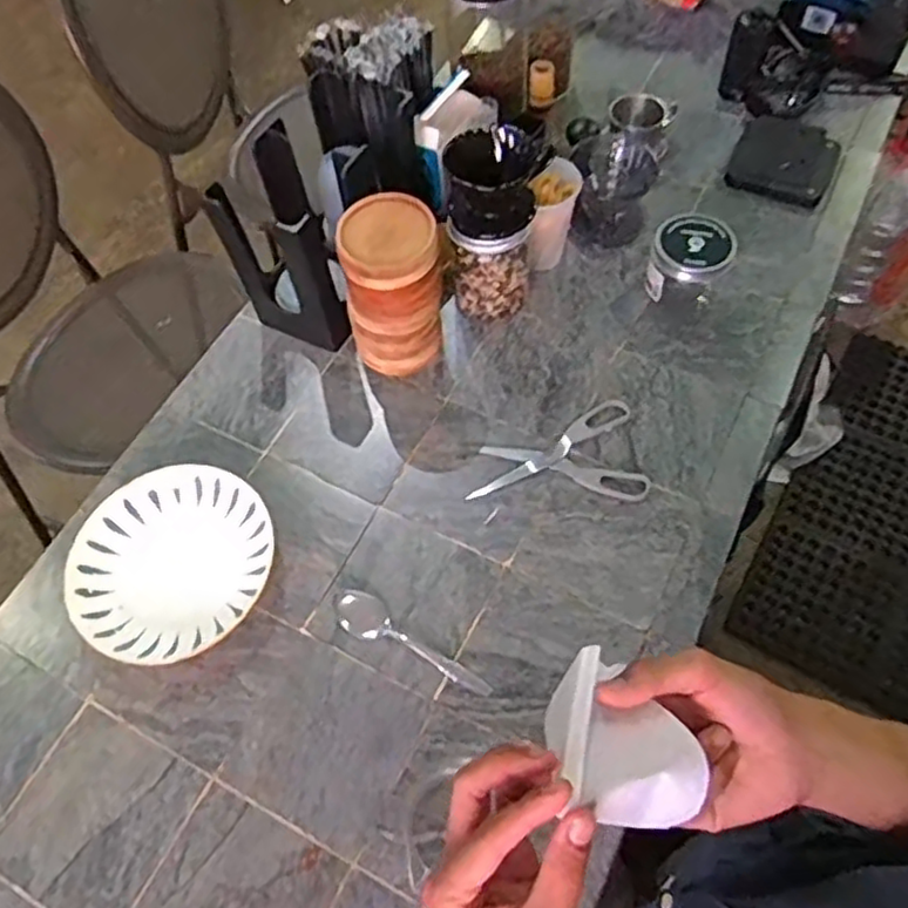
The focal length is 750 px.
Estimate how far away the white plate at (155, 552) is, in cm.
75.6
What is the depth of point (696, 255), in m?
0.831
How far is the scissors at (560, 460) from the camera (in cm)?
80.1
